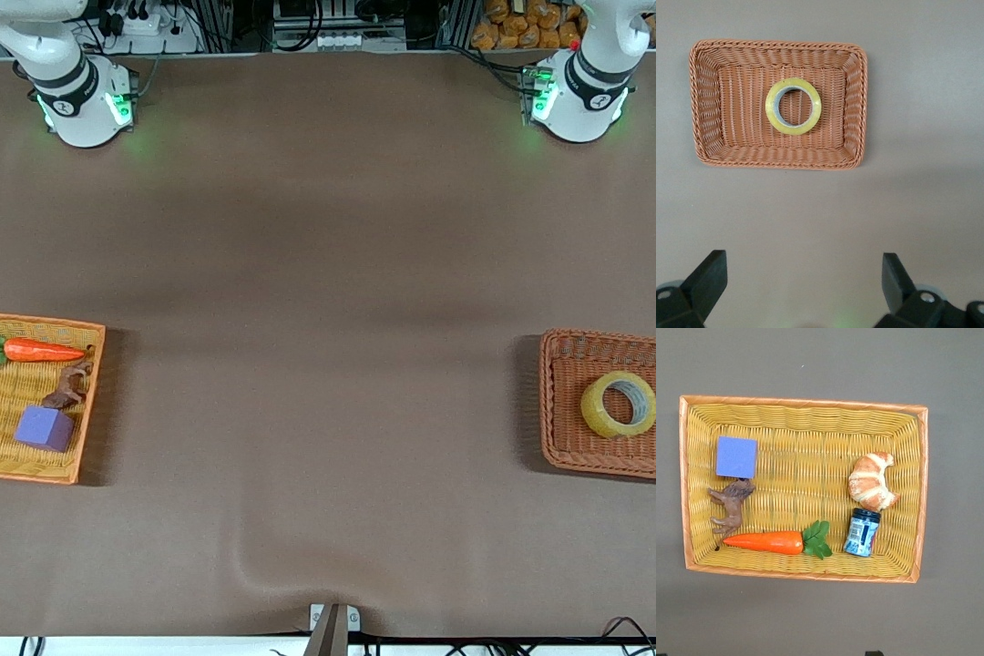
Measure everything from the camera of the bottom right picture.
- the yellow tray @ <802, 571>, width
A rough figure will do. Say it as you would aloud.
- twenty-eight centimetres
